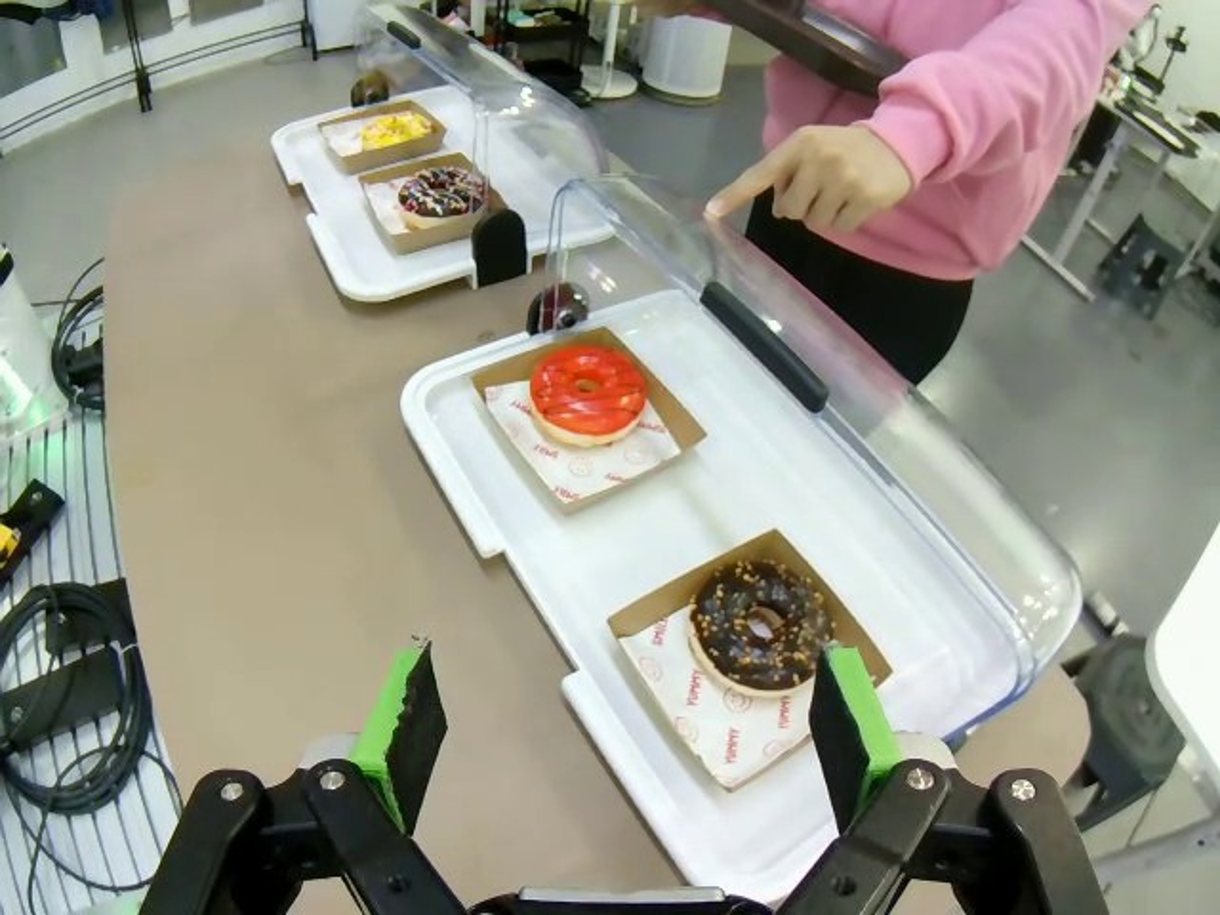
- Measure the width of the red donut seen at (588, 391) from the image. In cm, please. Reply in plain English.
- The red donut seen at (588, 391) is approximately 8.8 centimeters in width.
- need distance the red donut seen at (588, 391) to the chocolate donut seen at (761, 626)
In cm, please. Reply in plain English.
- The real-world distance between the red donut seen at (588, 391) and the chocolate donut seen at (761, 626) is approximately 21.8 centimeters.
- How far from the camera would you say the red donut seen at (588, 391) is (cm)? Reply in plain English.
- The red donut seen at (588, 391) sits 52.4 centimeters from the camera.
